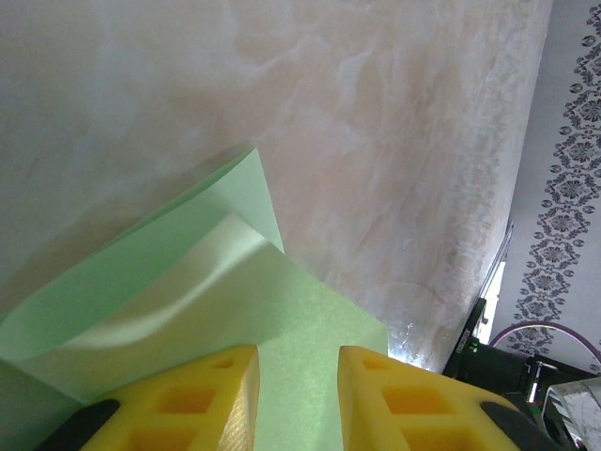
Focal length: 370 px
Input: right of the claw: the thin light-green paper sheet near (199,282)?
A: Yes
B: No
Output: B: No
